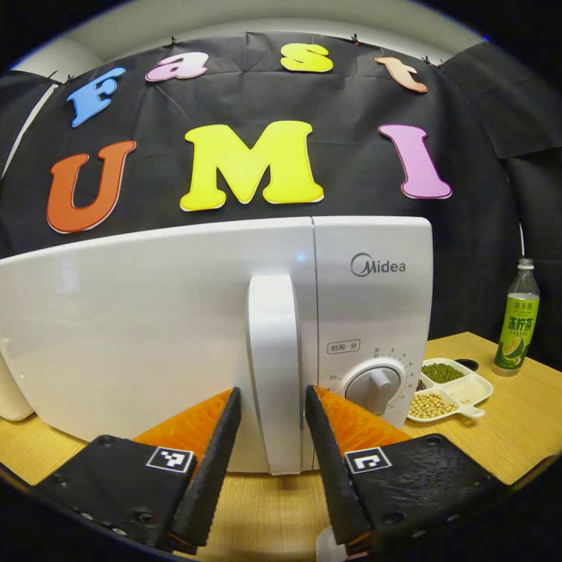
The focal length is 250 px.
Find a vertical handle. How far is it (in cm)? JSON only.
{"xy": [274, 336], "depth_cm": 9.8}
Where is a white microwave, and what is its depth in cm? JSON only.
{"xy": [132, 328], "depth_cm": 11.8}
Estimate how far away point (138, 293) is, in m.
0.115
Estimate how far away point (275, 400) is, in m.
0.105
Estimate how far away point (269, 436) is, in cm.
11.0
